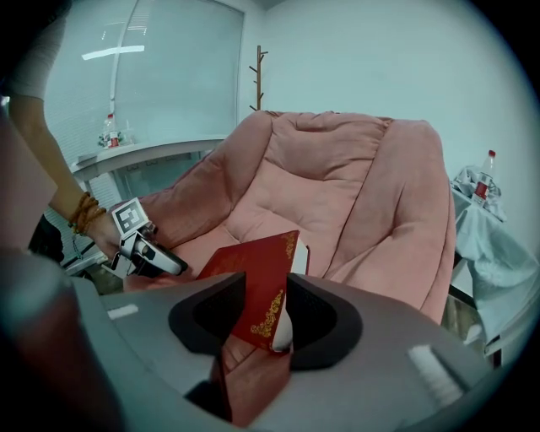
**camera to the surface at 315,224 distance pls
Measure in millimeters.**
293 mm

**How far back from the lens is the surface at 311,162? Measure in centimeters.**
33.2 cm

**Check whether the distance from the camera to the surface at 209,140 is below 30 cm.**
no

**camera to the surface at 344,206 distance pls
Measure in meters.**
0.264 m

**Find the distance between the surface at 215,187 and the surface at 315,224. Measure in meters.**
0.334 m

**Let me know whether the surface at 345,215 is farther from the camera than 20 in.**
no

